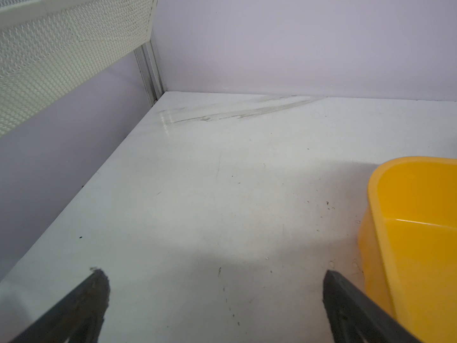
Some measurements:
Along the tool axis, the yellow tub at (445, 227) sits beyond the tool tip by 79 mm.
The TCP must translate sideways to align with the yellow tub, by 199 mm right.
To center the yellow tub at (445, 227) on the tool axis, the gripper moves 199 mm right and 43 mm down.
